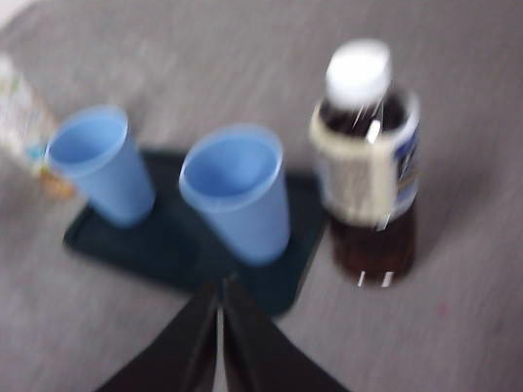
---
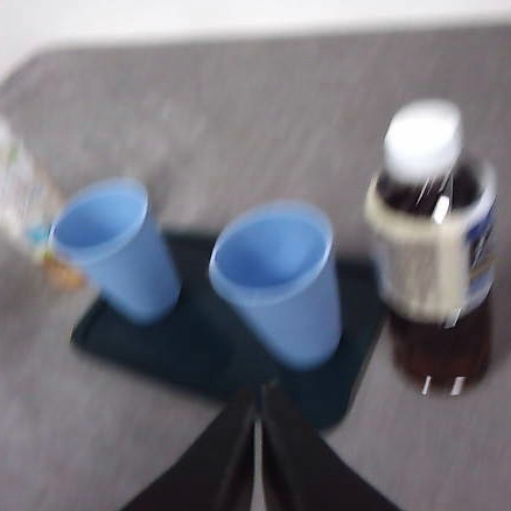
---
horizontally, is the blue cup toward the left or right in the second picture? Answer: left
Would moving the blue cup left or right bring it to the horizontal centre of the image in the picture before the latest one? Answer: right
